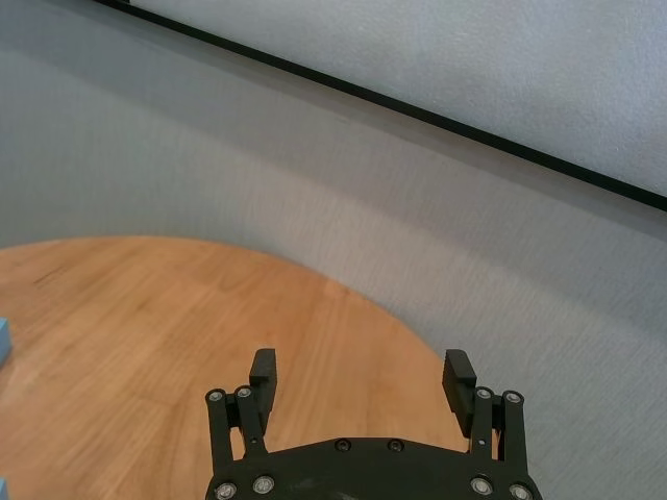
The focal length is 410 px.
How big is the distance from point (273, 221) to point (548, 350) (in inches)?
15.11

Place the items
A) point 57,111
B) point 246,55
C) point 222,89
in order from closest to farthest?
1. point 246,55
2. point 222,89
3. point 57,111

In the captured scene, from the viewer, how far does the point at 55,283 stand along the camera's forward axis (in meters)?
0.414

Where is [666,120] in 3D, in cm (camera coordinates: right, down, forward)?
(28.0, -11.1, 34.2)

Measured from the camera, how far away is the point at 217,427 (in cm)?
12.9

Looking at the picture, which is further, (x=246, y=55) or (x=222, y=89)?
(x=222, y=89)

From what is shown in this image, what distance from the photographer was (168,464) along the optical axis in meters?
0.291

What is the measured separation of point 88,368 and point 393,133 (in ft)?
1.245

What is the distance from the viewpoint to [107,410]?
1.026 ft

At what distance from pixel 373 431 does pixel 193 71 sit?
0.497 metres

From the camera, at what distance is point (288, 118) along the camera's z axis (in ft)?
1.688

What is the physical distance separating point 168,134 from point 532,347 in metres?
0.570

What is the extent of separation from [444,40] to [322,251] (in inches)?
11.43

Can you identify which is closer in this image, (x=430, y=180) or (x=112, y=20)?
(x=430, y=180)

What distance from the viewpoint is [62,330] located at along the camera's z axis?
0.367m

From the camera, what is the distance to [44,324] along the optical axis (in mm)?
367

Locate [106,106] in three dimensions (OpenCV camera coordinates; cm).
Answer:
(-35.5, -22.8, 63.8)

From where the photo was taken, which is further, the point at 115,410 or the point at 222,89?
the point at 222,89

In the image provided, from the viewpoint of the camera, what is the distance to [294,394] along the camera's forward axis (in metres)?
0.377

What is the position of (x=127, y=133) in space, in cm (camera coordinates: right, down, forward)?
(-32.2, -18.6, 63.9)

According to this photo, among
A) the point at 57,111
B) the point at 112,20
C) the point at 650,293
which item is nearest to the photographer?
the point at 650,293

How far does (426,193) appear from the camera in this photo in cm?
47.3

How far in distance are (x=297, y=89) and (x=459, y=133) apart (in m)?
0.205
